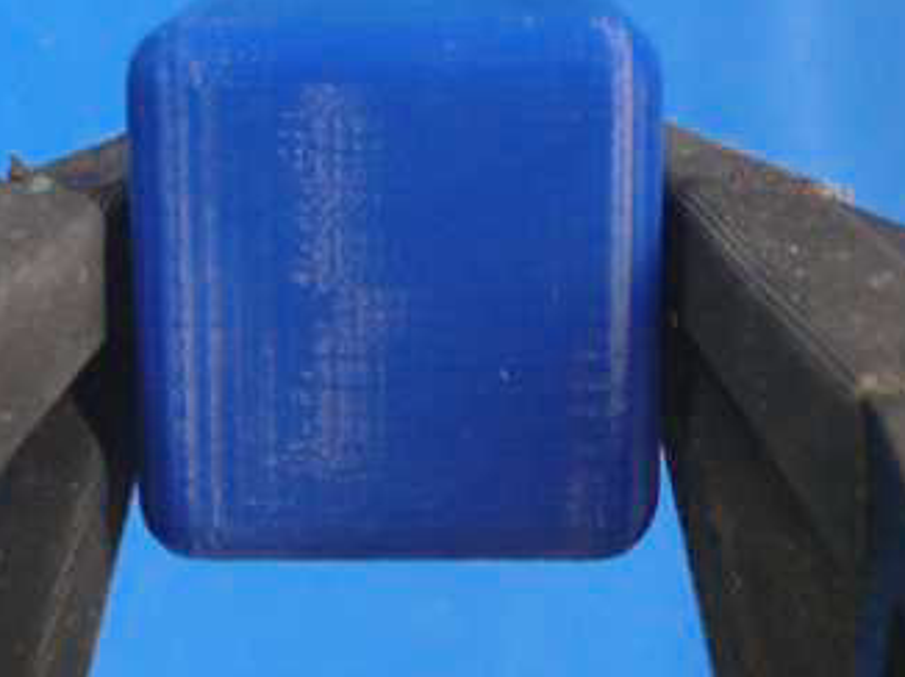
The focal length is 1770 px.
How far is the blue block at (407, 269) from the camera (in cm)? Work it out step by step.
Physical span: about 3.8 cm
Opposite edges: (131, 269), (662, 269)
Apparent span = 662 - 131 = 531 px
Depth = focal length * physical span / apparent span = 1770 * 3.8 / 531 = 12.7 cm
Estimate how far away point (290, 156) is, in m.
0.124
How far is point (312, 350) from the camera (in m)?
0.125
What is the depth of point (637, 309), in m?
0.126
